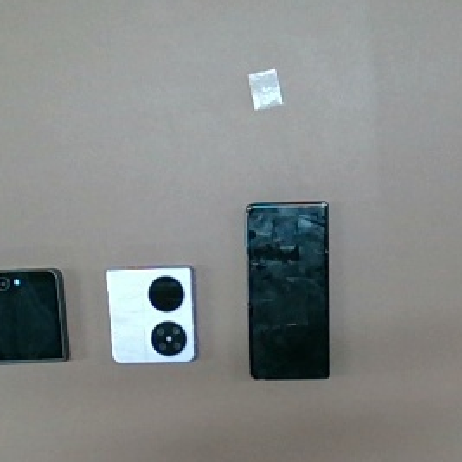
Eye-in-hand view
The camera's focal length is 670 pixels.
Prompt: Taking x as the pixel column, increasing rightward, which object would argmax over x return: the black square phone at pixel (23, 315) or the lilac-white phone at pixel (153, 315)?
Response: The lilac-white phone

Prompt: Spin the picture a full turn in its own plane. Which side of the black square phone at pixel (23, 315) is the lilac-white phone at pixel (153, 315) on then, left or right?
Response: Right

